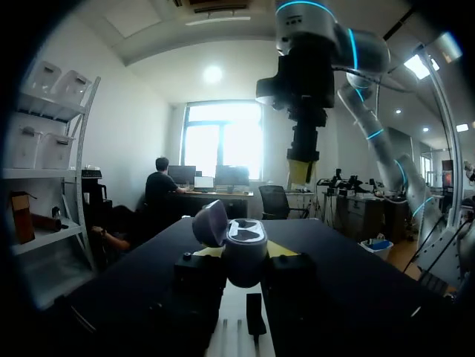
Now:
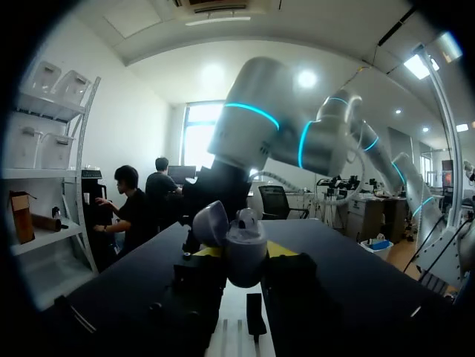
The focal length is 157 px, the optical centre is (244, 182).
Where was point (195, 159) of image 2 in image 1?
[195, 159]
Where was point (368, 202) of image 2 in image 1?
[368, 202]
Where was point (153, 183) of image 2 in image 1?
[153, 183]
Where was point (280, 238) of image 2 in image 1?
[280, 238]
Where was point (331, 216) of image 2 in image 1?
[331, 215]
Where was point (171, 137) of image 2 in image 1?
[171, 137]
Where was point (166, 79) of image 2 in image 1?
[166, 79]
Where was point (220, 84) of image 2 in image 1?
[220, 84]
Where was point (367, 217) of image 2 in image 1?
[367, 217]
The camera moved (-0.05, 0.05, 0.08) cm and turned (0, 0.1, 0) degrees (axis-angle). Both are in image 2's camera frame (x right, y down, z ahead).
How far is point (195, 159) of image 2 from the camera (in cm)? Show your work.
Match in image 1: (195, 159)
Lens distortion: small
Without the rotation = (195, 159) rotated by (0, -0.1, 0) degrees = (195, 159)
Shift in x = 195 − 195 = 0 px, too small to triangulate
Depth ≈ 309.6 cm
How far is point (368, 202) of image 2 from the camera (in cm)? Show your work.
Match in image 1: (368, 202)
Lens distortion: too large to triangulate
Depth ≈ 134.2 cm
